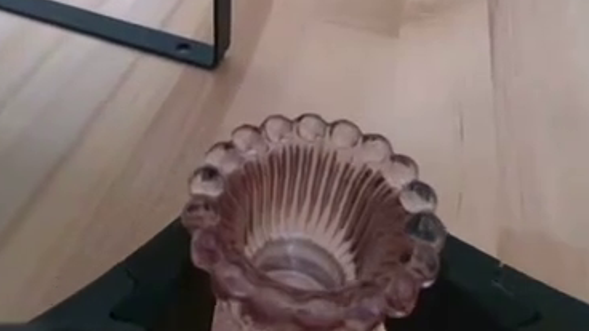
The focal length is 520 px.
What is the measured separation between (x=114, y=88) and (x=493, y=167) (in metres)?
0.16

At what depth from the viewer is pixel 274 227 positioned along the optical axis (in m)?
0.10

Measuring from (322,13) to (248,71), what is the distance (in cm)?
6.5

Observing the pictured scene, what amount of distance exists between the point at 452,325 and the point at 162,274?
0.133 ft

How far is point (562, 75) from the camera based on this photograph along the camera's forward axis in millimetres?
263

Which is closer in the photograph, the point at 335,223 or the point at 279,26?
the point at 335,223

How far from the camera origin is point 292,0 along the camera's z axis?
0.28 m

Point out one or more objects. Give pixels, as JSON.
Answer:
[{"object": "pink glass holder", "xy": [312, 264]}]

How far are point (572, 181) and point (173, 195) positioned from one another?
15.7 centimetres

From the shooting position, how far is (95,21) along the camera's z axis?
0.817 feet

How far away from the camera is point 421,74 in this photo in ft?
0.83

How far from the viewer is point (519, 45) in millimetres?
278

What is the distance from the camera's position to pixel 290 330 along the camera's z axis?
0.08 m

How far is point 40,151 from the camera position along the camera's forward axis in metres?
0.19

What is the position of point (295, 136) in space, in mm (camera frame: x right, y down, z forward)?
(0, -5, 92)

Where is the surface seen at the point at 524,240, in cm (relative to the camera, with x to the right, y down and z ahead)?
(8.2, 2.7, 19.4)

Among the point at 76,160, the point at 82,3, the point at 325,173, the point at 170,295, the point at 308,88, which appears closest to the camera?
the point at 170,295

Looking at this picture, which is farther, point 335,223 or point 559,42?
point 559,42
